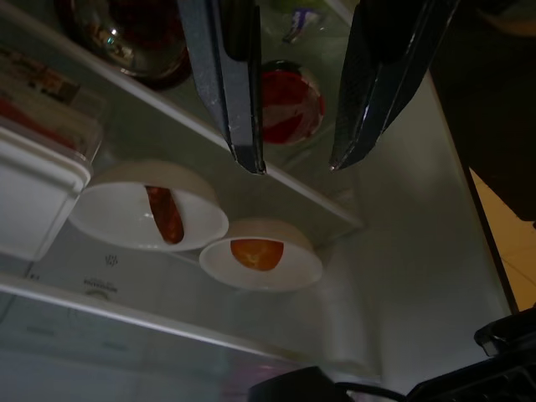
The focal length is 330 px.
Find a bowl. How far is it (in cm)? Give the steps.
Location: (298, 268)
Edge pixels: (200, 254), (315, 254)
Size in pixels = 315 - 200 = 115 px
Actual size ~ 15.9 cm
Distance = focal length * actual size / size in pixels = 330 * 15.9 / 115 = 45.6 cm
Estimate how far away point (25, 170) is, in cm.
22.7
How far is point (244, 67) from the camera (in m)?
0.068
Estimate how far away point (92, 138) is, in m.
0.260
